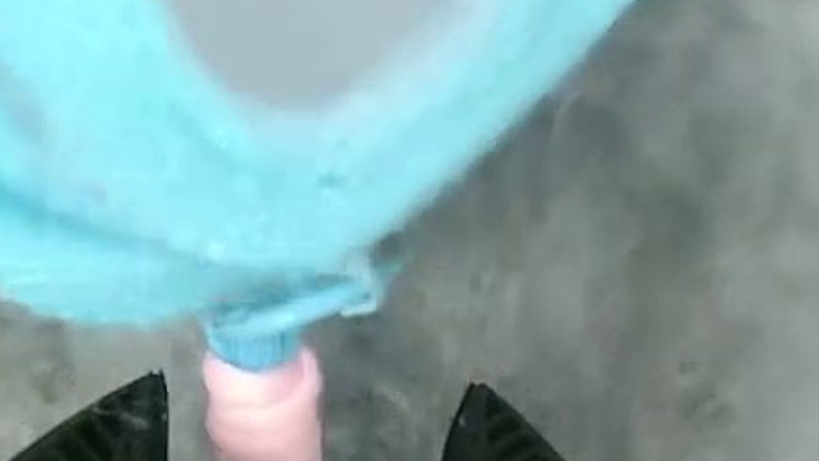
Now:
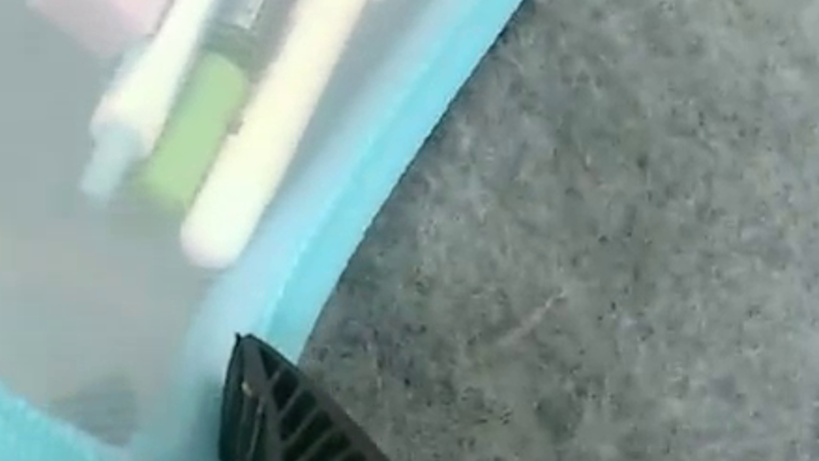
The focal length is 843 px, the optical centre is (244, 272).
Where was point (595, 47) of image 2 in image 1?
out of view
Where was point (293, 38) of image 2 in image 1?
out of view
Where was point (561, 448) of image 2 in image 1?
out of view
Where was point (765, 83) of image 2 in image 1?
out of view
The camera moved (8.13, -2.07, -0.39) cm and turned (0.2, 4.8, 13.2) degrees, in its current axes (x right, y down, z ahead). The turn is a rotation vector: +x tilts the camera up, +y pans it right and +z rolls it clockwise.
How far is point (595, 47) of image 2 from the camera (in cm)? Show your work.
Same point in image 1: out of view, so can't triangulate
Depth by eye ≈ 19.0 cm
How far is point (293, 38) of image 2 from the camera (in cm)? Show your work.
Same point in image 1: out of view, so can't triangulate
Depth by eye ≈ 16.6 cm
